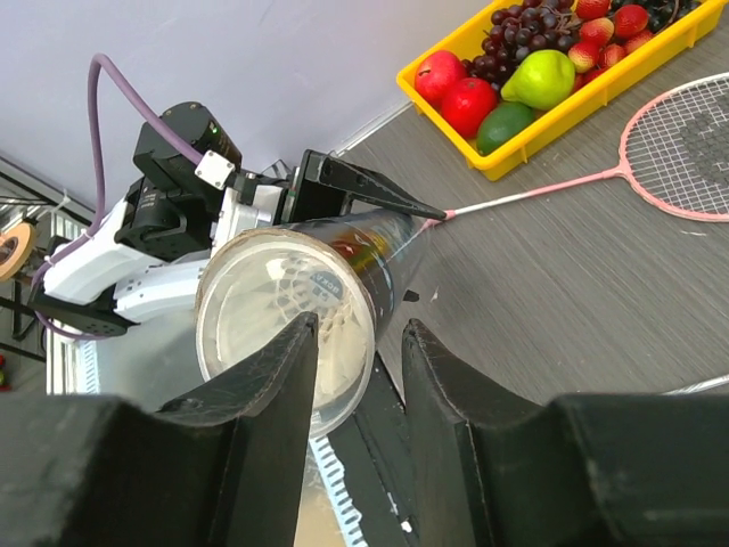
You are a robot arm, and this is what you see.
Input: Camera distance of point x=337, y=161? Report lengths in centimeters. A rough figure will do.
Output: 33 centimeters
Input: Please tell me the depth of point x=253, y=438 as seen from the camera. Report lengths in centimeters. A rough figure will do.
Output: 7 centimeters
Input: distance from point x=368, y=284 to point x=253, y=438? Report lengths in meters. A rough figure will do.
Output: 0.10 meters
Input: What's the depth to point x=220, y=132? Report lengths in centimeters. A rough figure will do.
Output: 34 centimeters
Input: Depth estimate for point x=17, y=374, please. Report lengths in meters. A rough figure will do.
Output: 2.19 meters
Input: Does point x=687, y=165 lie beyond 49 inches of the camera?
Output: nope
